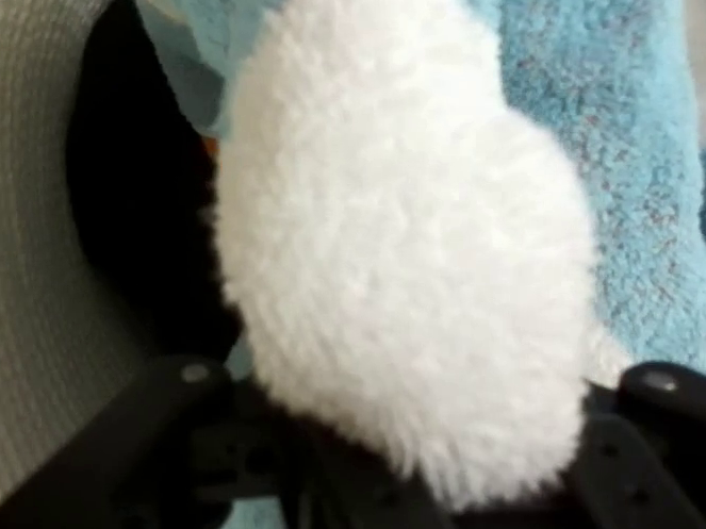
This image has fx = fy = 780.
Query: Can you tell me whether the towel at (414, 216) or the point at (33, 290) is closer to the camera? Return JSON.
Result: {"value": "towel at (414, 216)"}
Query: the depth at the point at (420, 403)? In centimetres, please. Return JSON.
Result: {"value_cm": 10.6}
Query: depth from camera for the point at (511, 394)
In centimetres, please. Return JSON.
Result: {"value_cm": 11.0}
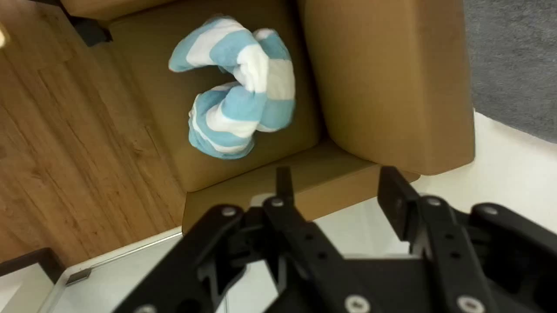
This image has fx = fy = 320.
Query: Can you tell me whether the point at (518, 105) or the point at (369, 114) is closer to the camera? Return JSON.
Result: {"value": "point at (518, 105)"}
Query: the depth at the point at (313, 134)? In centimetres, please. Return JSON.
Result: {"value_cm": 104.5}
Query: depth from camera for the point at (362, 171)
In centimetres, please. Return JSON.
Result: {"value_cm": 82.9}
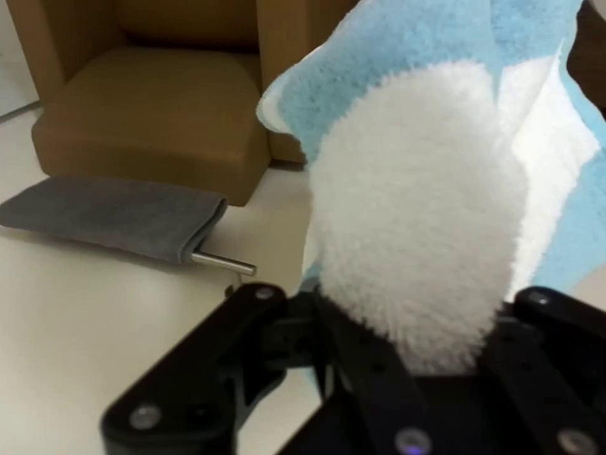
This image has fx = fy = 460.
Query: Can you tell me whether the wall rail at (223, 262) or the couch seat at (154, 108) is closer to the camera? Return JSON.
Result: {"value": "wall rail"}
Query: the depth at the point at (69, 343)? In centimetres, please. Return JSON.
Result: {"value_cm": 70.5}
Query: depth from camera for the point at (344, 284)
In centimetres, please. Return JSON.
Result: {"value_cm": 11.4}
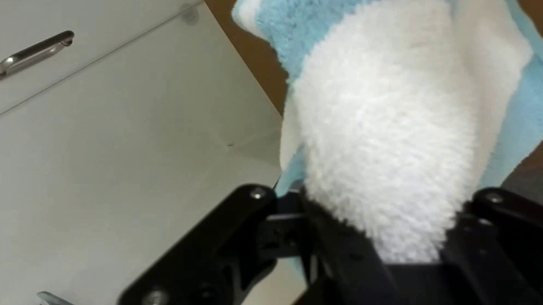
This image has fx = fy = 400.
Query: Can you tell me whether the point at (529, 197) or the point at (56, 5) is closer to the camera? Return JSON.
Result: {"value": "point at (529, 197)"}
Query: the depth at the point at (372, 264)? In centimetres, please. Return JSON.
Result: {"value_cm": 8.7}
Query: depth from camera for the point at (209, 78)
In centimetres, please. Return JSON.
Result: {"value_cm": 161.1}
